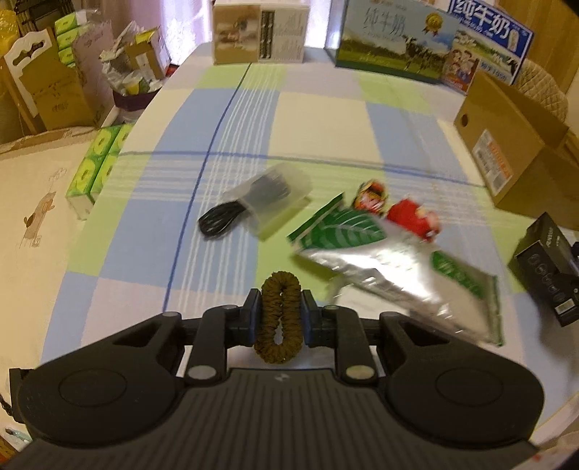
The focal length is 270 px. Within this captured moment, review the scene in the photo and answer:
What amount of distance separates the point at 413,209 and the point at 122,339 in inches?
8.28

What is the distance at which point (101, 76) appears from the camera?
0.769 m

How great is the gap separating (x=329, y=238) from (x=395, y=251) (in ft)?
0.171

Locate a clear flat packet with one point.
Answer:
(366, 293)

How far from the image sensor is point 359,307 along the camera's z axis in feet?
0.601

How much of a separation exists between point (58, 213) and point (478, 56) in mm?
1173

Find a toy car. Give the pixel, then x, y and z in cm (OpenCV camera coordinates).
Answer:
(371,193), at (8.7, -3.6, 25.4)

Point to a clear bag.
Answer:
(261, 203)

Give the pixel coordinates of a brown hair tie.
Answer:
(294,325)

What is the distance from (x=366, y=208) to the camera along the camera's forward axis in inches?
9.52

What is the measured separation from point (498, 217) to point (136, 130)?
53.0 cm

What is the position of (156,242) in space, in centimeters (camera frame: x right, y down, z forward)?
(-11.8, 1.2, 23.4)

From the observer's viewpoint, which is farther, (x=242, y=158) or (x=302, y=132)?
(x=302, y=132)

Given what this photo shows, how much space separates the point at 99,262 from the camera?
8.47 inches

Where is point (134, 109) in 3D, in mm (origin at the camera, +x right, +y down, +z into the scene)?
(-565, -464, 850)

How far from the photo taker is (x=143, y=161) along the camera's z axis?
0.966 feet

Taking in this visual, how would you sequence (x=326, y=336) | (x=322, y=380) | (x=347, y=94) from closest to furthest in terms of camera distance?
(x=322, y=380) → (x=326, y=336) → (x=347, y=94)

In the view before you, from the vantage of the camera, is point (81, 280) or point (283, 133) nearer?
point (81, 280)

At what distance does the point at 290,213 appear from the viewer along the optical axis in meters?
0.265

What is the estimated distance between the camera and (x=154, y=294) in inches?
8.10

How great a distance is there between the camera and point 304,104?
0.385 m
